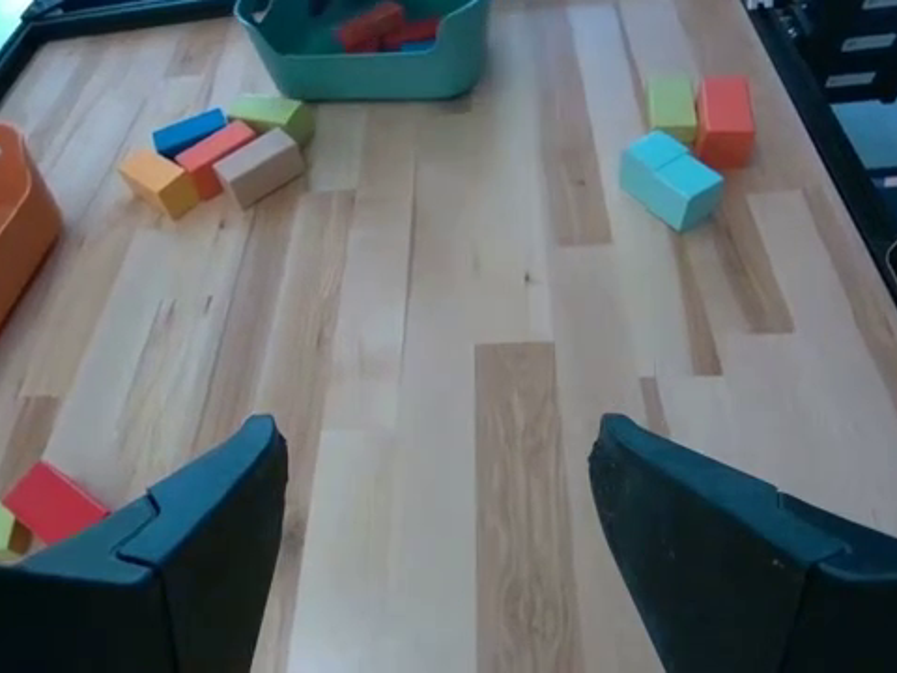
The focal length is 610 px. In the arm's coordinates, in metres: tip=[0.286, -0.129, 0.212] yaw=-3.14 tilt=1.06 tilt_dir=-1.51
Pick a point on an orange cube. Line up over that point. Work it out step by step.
Orange cube: pixel (722, 146)
Spot straight below the gripper: below the picture
Error right in the picture ~ 0.203 m
Error up in the picture ~ 0.305 m
Picture right, in the arm's axes = (cos(yaw), sin(yaw)) = (cos(-3.14), sin(-3.14)) = (-1.000, -0.002)
Picture up, in the arm's axes = (-sin(yaw), cos(yaw)) = (0.002, -1.000)
Move = error right * picture right + error up * picture up = 0.203 * (-1.000, -0.002) + 0.305 * (0.002, -1.000) = (-0.202, -0.305) m
New position = tip + move = (0.286, -0.129) + (-0.202, -0.305) = (0.084, -0.434) m
Length of the move = sqrt((-0.202)**2 + (-0.305)**2) = 0.366 m
Lined up before moving (within 0.02 m)? 0.366 >= 0.02, so no
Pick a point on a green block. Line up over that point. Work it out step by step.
Green block: pixel (270, 113)
Spot straight below the gripper: below the picture
Error right in the picture ~ -0.118 m
Error up in the picture ~ 0.403 m
Picture right, in the arm's axes = (cos(yaw), sin(yaw)) = (cos(-3.14), sin(-3.14)) = (-1.000, -0.002)
Picture up, in the arm's axes = (-sin(yaw), cos(yaw)) = (0.002, -1.000)
Move = error right * picture right + error up * picture up = -0.118 * (-1.000, -0.002) + 0.403 * (0.002, -1.000) = (0.119, -0.403) m
New position = tip + move = (0.286, -0.129) + (0.119, -0.403) = (0.405, -0.532) m
Length of the move = sqrt(0.119**2 + (-0.403)**2) = 0.420 m
Lined up before moving (within 0.02 m)? 0.420 >= 0.02, so no
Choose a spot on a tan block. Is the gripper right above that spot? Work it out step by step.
Tan block: pixel (266, 165)
Spot straight below the gripper: below the picture
Error right in the picture ~ -0.116 m
Error up in the picture ~ 0.344 m
Picture right, in the arm's axes = (cos(yaw), sin(yaw)) = (cos(-3.14), sin(-3.14)) = (-1.000, -0.002)
Picture up, in the arm's axes = (-sin(yaw), cos(yaw)) = (0.002, -1.000)
Move = error right * picture right + error up * picture up = -0.116 * (-1.000, -0.002) + 0.344 * (0.002, -1.000) = (0.117, -0.344) m
New position = tip + move = (0.286, -0.129) + (0.117, -0.344) = (0.403, -0.473) m
Length of the move = sqrt(0.117**2 + (-0.344)**2) = 0.363 m
Lined up (within 0.02 m)? 0.363 >= 0.02, so no
